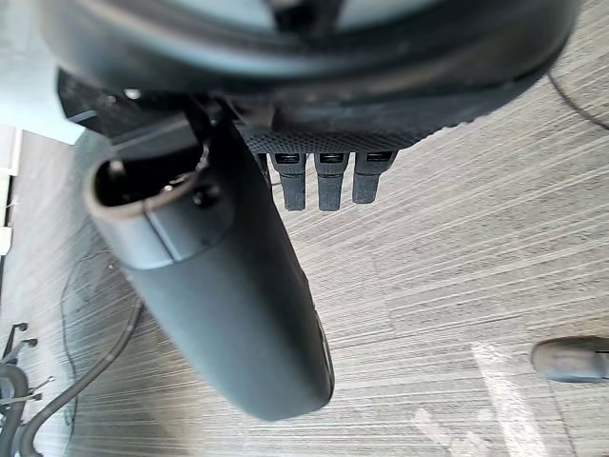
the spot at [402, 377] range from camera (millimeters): 638
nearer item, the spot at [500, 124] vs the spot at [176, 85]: spot at [176, 85]
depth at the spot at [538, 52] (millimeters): 49
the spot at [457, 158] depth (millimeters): 625
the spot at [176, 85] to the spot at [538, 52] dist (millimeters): 62
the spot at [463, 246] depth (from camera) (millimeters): 598
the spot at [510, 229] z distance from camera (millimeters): 551
